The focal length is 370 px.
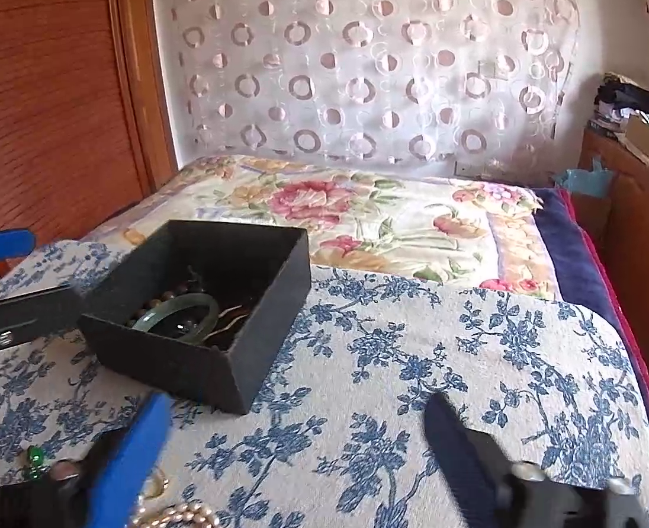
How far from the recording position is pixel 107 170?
1091mm

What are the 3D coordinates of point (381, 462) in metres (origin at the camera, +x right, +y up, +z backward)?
(0.032, -0.104, -0.172)

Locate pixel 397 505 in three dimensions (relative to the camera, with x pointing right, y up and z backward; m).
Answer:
(0.039, -0.119, -0.151)

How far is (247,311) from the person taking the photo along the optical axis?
26.7 cm

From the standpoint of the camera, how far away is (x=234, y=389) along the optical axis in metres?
0.183

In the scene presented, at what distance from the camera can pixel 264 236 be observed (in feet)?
0.903

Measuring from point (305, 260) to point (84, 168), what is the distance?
110.0 centimetres

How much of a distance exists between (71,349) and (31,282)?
0.570 feet

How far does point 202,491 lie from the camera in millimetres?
157

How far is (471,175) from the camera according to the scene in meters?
1.919

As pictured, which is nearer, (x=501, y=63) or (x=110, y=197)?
(x=110, y=197)

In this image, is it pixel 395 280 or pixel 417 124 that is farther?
pixel 417 124

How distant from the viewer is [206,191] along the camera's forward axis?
120.2 centimetres

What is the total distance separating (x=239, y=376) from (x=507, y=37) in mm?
2032

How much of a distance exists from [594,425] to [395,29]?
1959 mm

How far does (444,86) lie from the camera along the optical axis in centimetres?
171.0

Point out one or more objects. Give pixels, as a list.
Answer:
- blue-flowered cloth (417, 434)

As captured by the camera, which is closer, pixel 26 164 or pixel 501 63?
pixel 26 164
